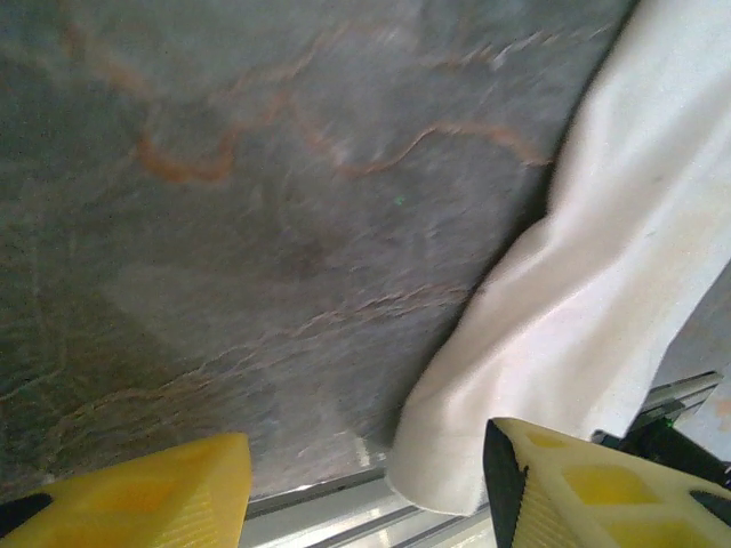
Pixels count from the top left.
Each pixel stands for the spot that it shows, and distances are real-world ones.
Input: Please compute the straight-line distance between the point at (583, 117) and the point at (155, 202).
Output: 104 millimeters
Input: Given the point at (707, 437) and the point at (71, 452), return the one closer to the camera.
Output: the point at (71, 452)
Input: Let me know the depth of the point at (583, 117).
Output: 114 millimeters
Input: Let me know the depth of the point at (155, 202).
Output: 67 millimeters
Input: How far back from the lens is the point at (391, 262)?
Output: 104 millimeters
Input: Which of the two, the point at (462, 386) or the point at (191, 191), is further from the camera?
Output: the point at (462, 386)
